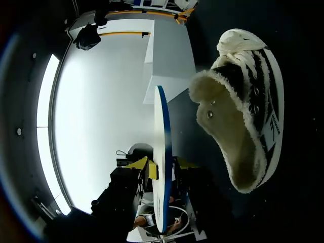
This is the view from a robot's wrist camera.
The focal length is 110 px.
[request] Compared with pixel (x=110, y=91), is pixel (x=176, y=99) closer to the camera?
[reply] Yes.
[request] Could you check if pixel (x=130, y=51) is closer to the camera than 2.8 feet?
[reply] No.
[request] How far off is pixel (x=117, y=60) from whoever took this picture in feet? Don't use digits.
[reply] Four feet.
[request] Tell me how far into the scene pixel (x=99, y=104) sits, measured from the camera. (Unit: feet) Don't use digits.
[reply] Four feet.
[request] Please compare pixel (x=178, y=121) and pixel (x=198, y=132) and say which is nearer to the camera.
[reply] Pixel (x=198, y=132).
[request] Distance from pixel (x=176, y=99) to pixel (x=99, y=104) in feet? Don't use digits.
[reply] Four feet.
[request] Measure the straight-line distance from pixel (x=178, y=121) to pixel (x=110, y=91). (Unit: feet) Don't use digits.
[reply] Four feet.
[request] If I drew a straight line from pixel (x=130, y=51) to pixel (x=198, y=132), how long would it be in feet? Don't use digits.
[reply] Six feet.
